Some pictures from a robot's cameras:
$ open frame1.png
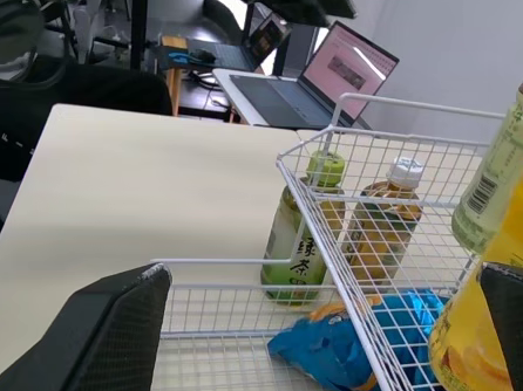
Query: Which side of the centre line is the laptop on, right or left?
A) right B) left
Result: A
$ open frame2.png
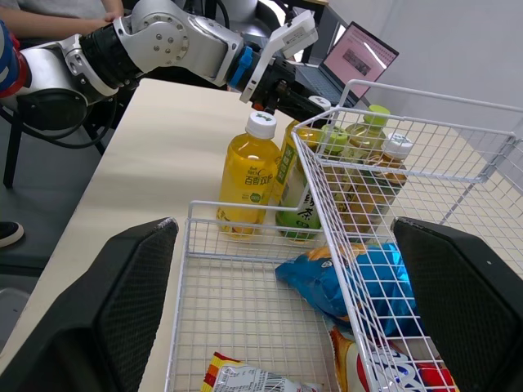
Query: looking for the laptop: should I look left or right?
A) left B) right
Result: B
